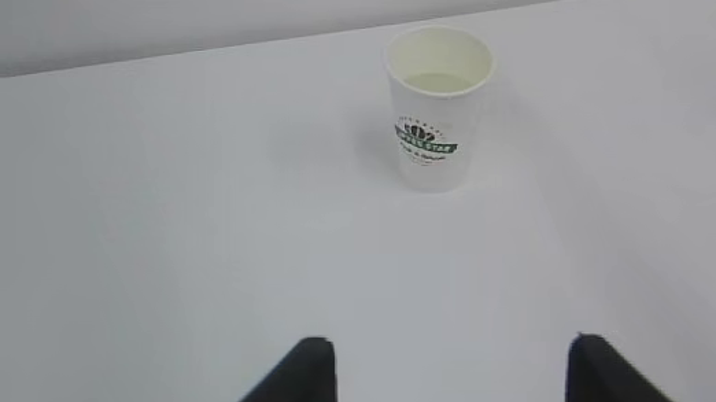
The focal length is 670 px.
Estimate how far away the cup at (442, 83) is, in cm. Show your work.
Physical size ≈ 11.0 cm
Edges: (434, 27), (457, 184)
Size in pixels = sqrt((457 - 434)^2 + (184 - 27)^2) = 159 px
Distance from the camera = focal length * physical size / size in pixels = 670 * 11.0 / 159 = 46.4 cm
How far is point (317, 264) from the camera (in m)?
0.442
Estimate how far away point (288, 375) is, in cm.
9.7
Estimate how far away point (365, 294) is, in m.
0.427
